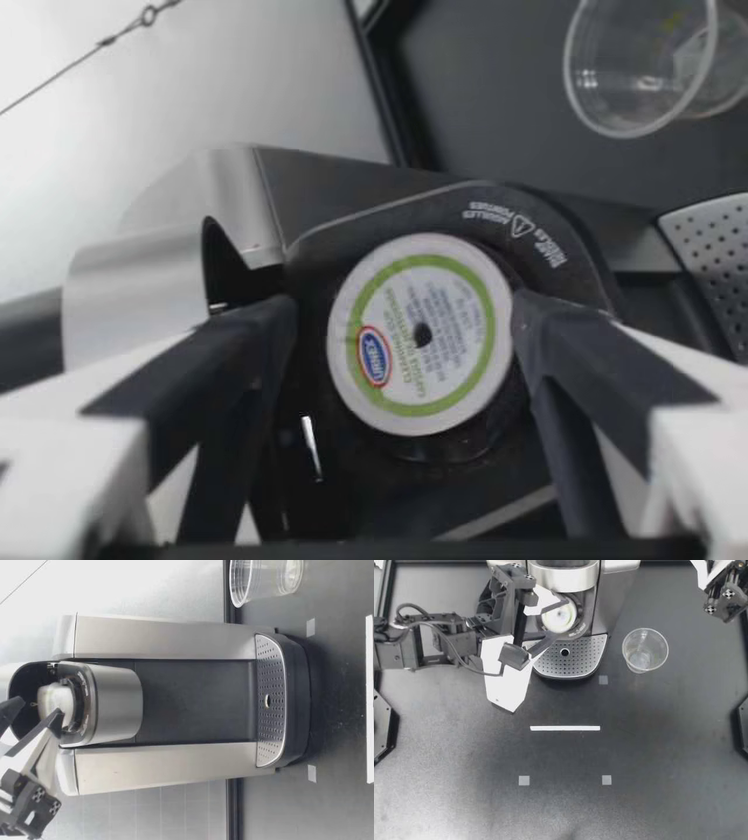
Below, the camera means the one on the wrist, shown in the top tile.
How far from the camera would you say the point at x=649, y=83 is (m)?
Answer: 0.423
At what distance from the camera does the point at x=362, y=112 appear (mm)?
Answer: 696
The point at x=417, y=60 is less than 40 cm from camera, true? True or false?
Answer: false
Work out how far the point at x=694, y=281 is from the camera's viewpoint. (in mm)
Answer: 400
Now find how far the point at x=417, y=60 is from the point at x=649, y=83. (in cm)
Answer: 26.1
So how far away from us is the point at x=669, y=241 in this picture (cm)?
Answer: 41.1
